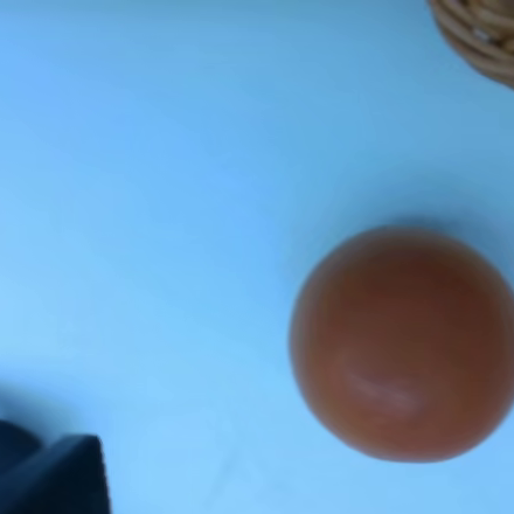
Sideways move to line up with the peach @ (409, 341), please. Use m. Around 0.011 m to the right.
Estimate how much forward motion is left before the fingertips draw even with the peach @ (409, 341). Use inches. About 2.2 in, forward only.
